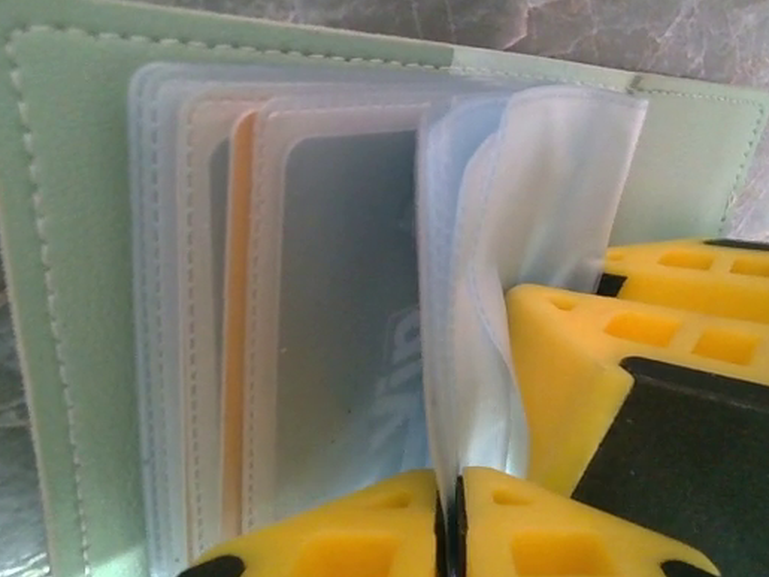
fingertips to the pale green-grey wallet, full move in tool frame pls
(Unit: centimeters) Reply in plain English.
4.2 cm to the left, 6.6 cm up and 0.5 cm back from the fingertips.
